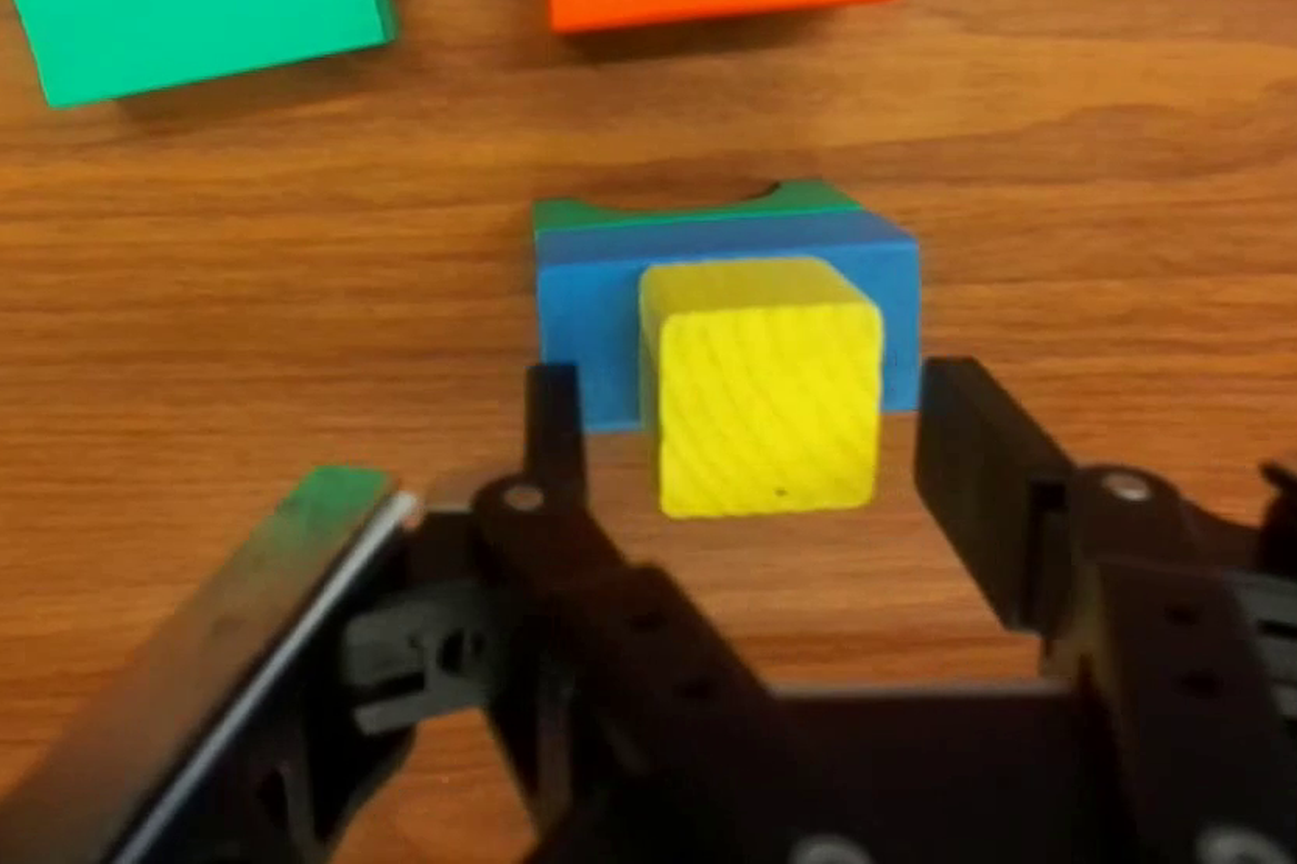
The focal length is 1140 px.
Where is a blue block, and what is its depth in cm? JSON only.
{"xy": [590, 259], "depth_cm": 17.8}
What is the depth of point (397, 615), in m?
0.11
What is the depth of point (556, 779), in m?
0.10
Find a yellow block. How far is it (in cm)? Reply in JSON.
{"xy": [763, 329], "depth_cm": 15.2}
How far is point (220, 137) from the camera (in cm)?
22.9
